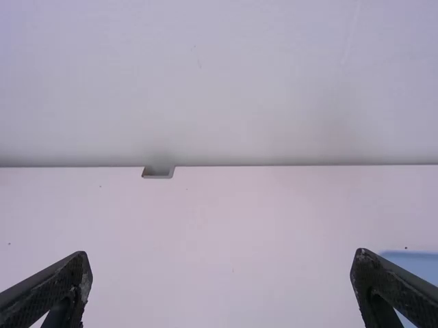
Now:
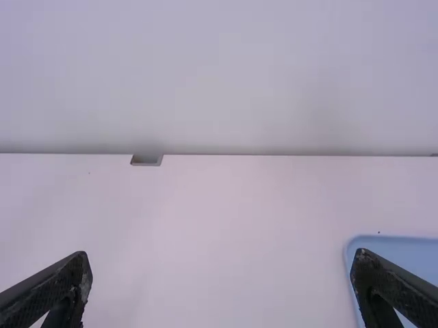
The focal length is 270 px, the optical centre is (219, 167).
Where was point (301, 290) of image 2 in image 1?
[322, 311]
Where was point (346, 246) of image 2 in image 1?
hidden
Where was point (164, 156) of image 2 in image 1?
[176, 168]
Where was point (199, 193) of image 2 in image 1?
[212, 206]
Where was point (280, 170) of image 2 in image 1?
[296, 181]
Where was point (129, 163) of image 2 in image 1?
[140, 176]
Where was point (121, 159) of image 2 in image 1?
[133, 172]
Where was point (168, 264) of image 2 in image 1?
[182, 281]
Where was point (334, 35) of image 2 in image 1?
[351, 41]
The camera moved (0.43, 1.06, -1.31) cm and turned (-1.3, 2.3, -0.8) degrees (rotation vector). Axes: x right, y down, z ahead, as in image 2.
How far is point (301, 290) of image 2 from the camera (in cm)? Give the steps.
In image 1: (322, 311)
Lens distortion: small
Without the rotation = (322, 311) rotated by (1.3, -2.3, 0.8) degrees = (307, 303)
Shift in y = 303 - 290 = 13 px
Pixels from centre = 303 - 167 = 136 px
Depth = (focal length × move down - pixels from centre × move ahead) / shift = (270 × 1.06 - 136 × (-1.31)) / 13 = (286.2 - (-178.16)) / 13 = 464.36 / 13 = 35.7 cm
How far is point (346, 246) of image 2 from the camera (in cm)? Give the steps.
In image 1: hidden, so can't triangulate
Estimated depth ≈ 39.2 cm
